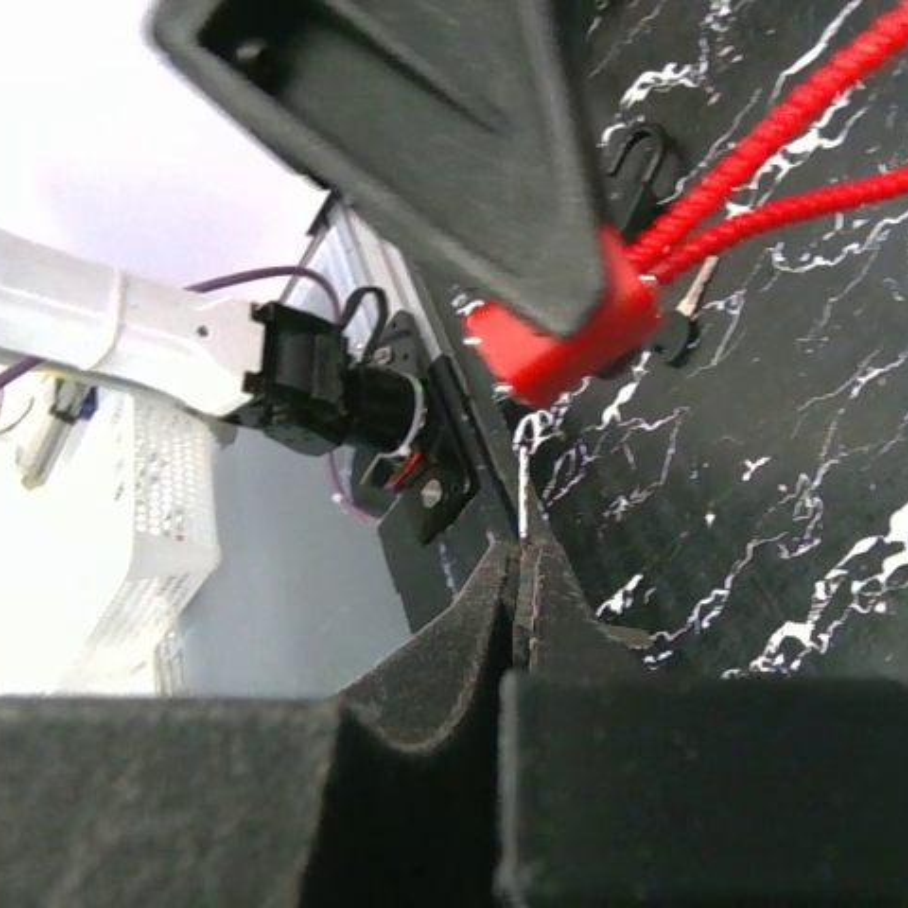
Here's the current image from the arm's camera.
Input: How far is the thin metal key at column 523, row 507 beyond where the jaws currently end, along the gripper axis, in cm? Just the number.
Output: 22.1
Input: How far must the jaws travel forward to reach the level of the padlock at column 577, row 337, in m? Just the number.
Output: 0.023
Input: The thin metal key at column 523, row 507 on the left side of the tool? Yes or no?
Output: yes
